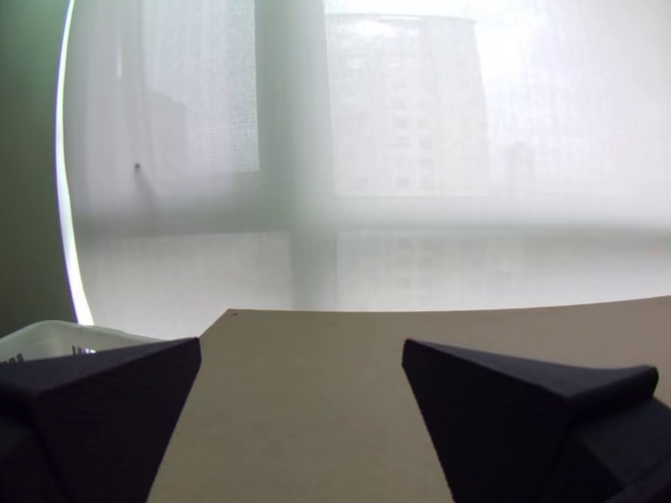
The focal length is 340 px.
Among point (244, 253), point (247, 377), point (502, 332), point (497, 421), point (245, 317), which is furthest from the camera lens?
point (244, 253)

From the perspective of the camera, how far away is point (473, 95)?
1.802 ft

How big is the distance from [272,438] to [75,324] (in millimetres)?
491

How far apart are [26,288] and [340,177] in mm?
871

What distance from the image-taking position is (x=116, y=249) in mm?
621

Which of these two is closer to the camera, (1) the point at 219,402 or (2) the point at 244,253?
(1) the point at 219,402

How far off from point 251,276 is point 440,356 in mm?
578

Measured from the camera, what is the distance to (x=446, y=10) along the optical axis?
0.513m

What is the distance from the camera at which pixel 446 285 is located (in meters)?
0.626

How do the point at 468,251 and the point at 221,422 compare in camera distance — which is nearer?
the point at 221,422

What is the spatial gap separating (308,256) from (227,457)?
42.6 cm

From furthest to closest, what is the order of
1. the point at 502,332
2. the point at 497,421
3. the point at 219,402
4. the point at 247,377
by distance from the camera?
the point at 502,332 > the point at 247,377 > the point at 219,402 > the point at 497,421

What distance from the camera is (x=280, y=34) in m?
0.538

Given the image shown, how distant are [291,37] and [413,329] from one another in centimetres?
54.4

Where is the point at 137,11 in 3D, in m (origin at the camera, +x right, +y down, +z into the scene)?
(-0.411, -0.533, 0.517)

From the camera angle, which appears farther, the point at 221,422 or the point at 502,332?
the point at 502,332

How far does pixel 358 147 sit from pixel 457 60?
260 millimetres

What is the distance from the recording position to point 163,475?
0.203 metres

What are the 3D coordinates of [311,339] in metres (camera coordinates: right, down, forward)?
(-0.032, 0.122, 0.465)

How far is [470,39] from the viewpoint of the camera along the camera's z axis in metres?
0.523

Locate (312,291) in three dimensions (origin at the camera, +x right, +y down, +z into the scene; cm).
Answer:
(-4.2, 7.5, 64.0)

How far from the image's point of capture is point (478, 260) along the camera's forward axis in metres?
0.613

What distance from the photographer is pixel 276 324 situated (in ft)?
1.686
